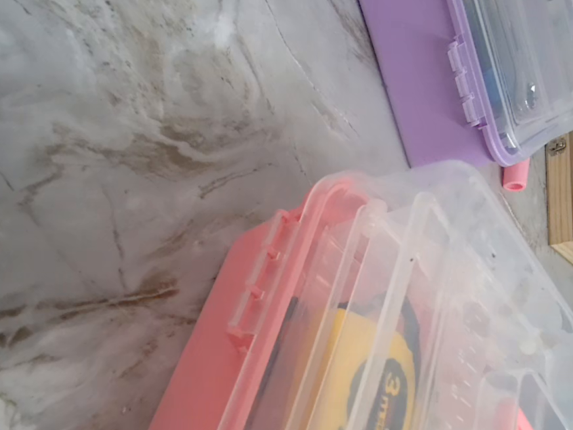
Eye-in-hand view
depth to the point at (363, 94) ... 334 millimeters
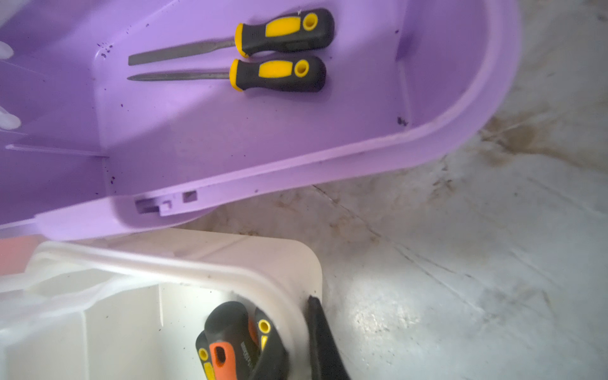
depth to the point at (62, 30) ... 167 millimeters
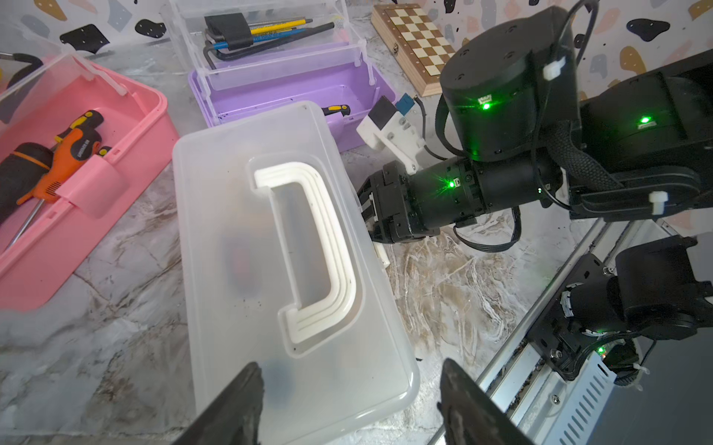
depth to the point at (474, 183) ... 203 millimeters
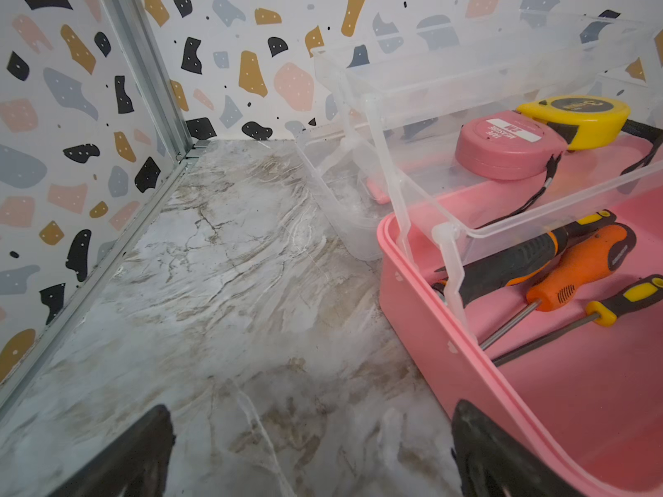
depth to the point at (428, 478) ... 151 millimeters
